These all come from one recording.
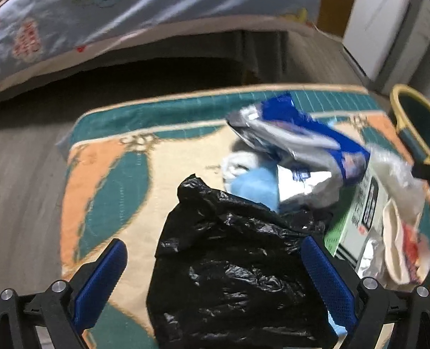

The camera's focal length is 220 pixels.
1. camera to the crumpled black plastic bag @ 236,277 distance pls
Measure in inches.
Approximately 4.3 inches.
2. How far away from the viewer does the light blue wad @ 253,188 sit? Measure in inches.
Roughly 6.8 inches from the viewpoint.
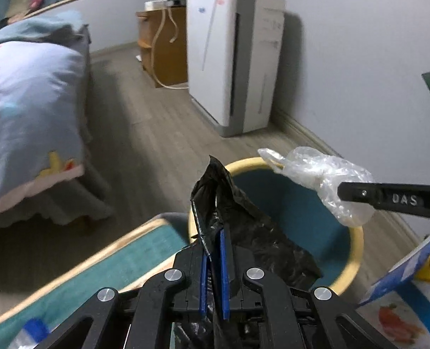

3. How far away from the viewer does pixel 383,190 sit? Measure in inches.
It's 4.6 inches away.
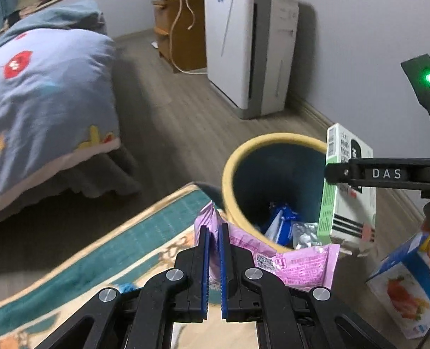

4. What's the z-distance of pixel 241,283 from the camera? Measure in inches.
Around 2.9 inches.
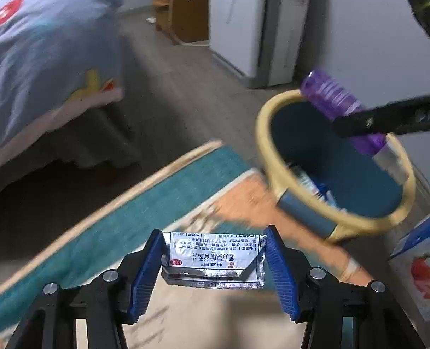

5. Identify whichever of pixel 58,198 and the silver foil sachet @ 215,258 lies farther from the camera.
The more distant is pixel 58,198.
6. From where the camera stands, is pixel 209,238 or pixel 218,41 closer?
Pixel 209,238 is closer to the camera.
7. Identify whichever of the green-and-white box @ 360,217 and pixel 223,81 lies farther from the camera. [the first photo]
Pixel 223,81 sits farther back.
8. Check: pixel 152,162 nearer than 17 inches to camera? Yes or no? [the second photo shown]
No
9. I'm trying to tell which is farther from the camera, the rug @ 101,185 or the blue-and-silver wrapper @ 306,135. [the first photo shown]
Probably the rug.
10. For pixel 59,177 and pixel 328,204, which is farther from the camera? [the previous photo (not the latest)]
Pixel 59,177, I'd say.
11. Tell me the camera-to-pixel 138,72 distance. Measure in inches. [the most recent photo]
It's 35.9 inches away.
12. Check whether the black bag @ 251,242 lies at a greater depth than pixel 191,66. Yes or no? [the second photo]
No
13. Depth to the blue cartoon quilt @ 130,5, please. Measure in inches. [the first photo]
Looks like 14.2 inches.
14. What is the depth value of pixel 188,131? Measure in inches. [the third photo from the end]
Approximately 35.6 inches.
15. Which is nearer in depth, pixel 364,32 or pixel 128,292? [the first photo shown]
Pixel 128,292, I think.
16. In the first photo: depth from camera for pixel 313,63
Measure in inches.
Estimated at 32.1 inches.
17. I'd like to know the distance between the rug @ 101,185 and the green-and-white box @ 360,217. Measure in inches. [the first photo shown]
They're about 10.7 inches apart.
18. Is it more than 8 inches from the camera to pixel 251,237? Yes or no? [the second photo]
No
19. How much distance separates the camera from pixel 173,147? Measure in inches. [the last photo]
24.1 inches from the camera.
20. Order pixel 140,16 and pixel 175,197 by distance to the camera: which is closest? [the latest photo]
Pixel 175,197 is closer.
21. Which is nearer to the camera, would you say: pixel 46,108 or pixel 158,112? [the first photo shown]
Pixel 158,112 is nearer the lens.
